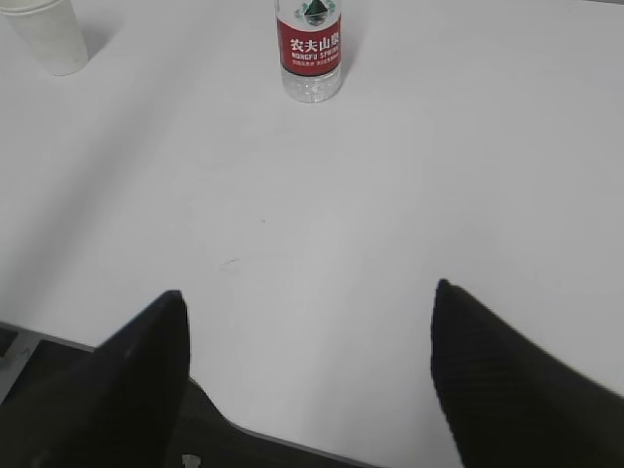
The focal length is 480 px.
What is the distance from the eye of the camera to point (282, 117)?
0.501 m

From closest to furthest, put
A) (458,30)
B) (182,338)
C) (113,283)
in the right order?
(182,338)
(113,283)
(458,30)

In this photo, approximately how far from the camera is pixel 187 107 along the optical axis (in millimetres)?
516

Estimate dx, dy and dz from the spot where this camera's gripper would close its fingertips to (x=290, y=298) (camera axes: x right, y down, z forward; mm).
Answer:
(-18, 40, 256)

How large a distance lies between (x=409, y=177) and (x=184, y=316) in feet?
1.176

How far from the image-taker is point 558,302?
0.367 m

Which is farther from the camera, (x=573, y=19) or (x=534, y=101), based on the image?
(x=573, y=19)

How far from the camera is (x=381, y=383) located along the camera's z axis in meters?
0.336

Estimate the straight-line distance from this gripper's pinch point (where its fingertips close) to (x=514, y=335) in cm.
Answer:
4.9

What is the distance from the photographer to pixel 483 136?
0.474 m

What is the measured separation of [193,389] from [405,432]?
0.150m

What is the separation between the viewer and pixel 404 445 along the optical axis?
0.313 m

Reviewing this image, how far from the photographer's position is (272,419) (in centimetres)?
32.4

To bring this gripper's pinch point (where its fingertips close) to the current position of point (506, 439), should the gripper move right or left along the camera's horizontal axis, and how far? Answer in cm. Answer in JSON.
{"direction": "right", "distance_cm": 3.3}

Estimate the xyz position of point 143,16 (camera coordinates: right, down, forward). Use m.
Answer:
(-0.220, -0.259, 0.624)

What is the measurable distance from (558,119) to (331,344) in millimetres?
327

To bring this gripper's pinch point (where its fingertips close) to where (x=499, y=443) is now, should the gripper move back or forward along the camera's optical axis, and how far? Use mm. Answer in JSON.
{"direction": "back", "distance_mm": 37}

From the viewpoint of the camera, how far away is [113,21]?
619 mm

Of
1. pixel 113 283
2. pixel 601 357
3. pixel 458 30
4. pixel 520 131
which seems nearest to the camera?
pixel 601 357

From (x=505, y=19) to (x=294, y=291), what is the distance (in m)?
0.441

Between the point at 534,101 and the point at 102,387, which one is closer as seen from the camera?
the point at 102,387

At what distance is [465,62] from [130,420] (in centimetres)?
54.3

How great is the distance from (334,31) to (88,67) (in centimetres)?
30.4

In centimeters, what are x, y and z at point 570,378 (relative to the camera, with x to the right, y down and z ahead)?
(4.2, 2.6, 7.9)

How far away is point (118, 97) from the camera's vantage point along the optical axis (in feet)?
1.739

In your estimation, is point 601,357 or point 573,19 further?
point 573,19

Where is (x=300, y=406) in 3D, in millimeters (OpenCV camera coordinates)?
(-9, 130, 329)
